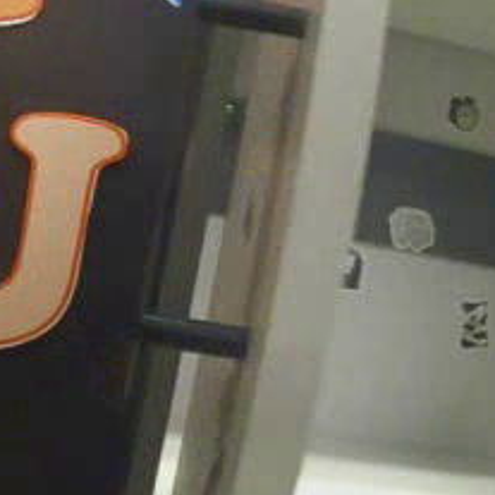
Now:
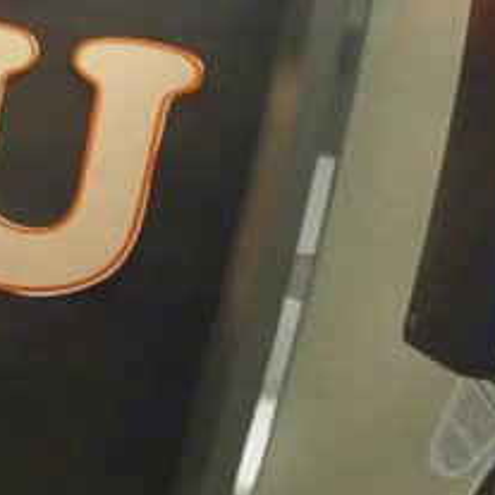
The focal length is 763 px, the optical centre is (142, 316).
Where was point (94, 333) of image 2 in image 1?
[37, 381]
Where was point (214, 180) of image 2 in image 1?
[139, 241]
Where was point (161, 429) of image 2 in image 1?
[101, 464]
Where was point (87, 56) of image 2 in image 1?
[23, 129]
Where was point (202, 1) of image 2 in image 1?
[126, 75]
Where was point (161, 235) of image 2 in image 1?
[94, 292]
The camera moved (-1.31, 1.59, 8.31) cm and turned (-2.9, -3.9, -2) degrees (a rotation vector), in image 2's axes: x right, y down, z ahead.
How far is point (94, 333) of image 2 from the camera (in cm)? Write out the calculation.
Same point in image 1: (37, 381)
Lens distortion: too large to triangulate
Depth by eye ≈ 79.3 cm
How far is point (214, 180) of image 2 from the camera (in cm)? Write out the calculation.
Same point in image 1: (139, 241)
Lens distortion: too large to triangulate
Depth by eye ≈ 74.6 cm
